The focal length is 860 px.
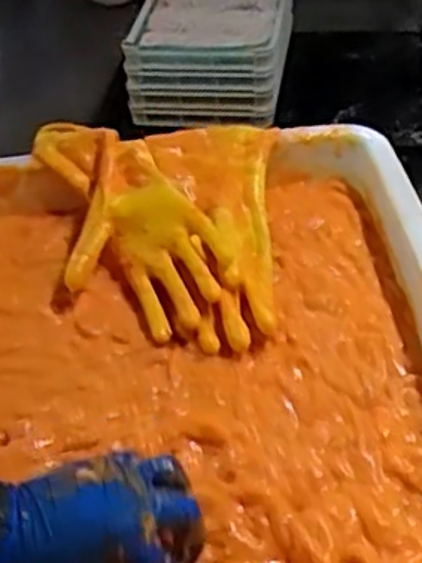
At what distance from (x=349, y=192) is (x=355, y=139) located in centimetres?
5.0

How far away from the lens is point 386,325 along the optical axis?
2.174 ft

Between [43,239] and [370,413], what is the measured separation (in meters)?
0.311

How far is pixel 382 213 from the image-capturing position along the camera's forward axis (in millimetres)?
763

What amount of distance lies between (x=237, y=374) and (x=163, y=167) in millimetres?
212

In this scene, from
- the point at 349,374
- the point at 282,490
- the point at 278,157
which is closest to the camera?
the point at 282,490

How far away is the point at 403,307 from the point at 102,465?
290 millimetres

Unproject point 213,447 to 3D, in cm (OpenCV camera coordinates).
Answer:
(0.1, 11.0, 58.1)

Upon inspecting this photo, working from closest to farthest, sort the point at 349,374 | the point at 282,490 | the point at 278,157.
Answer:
the point at 282,490 → the point at 349,374 → the point at 278,157

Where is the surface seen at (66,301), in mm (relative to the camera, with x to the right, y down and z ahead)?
(-117, 16, 692)

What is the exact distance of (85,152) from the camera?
2.454ft

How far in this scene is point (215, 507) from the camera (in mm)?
550

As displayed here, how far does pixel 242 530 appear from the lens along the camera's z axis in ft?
1.773

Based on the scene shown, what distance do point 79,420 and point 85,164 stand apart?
25.1 centimetres

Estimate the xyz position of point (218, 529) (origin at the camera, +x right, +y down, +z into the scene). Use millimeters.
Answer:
(4, 152, 541)

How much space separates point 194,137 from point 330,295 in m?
0.195

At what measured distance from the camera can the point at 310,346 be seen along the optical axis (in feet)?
2.129

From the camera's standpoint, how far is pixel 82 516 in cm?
47.3

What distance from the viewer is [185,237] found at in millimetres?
692

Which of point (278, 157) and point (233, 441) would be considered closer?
point (233, 441)

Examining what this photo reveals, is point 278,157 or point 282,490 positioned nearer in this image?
point 282,490

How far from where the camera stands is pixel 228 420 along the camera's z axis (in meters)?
0.598
